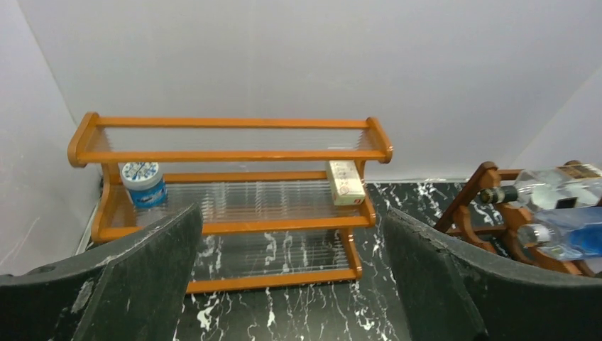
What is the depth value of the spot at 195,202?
58 centimetres

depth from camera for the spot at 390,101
74 centimetres

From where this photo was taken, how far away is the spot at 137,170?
51 centimetres

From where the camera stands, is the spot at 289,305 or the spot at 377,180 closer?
the spot at 289,305

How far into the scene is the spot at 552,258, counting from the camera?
45 centimetres

